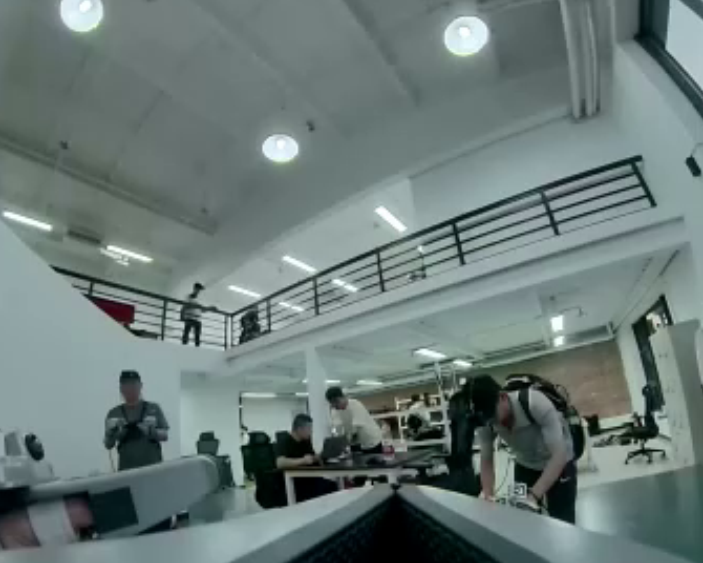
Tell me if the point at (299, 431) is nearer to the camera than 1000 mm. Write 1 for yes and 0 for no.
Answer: 0
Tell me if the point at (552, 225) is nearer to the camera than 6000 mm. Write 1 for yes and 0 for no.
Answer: 1
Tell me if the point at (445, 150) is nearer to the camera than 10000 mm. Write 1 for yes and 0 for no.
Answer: 1
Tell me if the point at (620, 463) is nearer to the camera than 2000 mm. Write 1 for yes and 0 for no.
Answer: 0
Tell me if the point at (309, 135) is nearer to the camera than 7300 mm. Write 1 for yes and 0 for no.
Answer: 1
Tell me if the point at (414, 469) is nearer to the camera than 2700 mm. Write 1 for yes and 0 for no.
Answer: 1
